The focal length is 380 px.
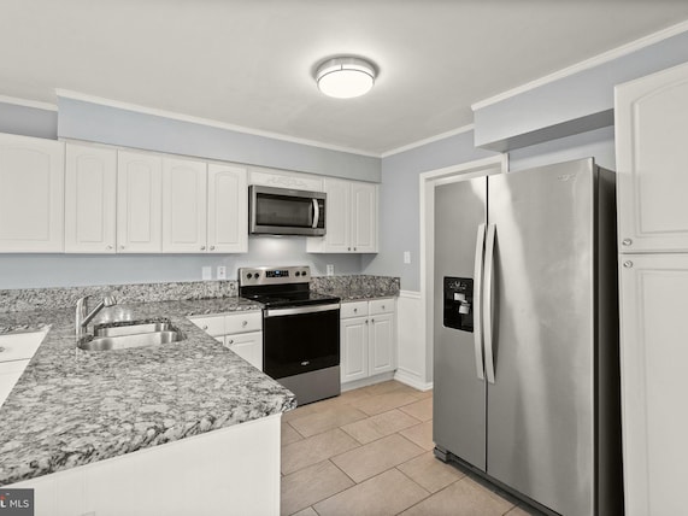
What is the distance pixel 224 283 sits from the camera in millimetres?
3513

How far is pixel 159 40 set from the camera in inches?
78.0

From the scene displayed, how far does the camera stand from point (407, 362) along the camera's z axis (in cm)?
396

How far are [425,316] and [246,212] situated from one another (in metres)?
2.00

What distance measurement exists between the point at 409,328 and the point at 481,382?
1.76m

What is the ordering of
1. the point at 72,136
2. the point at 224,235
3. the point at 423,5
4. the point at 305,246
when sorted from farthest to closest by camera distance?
the point at 305,246 > the point at 224,235 > the point at 72,136 > the point at 423,5

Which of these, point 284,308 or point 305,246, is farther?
point 305,246

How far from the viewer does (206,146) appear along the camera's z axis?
3183mm

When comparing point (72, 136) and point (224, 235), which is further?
point (224, 235)

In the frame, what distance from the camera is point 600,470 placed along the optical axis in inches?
69.7

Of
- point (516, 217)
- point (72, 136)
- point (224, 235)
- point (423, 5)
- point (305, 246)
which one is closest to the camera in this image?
point (423, 5)

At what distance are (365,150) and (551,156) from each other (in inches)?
76.3

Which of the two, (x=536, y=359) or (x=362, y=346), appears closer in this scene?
(x=536, y=359)

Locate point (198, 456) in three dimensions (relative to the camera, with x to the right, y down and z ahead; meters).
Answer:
(-0.37, 0.50, 0.96)

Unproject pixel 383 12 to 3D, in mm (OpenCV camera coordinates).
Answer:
(183, -1135, 1770)

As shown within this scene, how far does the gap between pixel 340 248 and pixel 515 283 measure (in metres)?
2.20

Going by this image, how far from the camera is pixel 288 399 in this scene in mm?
1077

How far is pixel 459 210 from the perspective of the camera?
2347 mm

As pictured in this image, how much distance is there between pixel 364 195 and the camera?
4.21 m

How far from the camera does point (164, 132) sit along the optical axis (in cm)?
298

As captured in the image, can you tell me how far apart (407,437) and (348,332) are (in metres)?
1.16

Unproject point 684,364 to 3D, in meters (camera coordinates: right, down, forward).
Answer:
(1.38, 0.43, 1.57)

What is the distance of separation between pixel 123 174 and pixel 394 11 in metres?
2.19
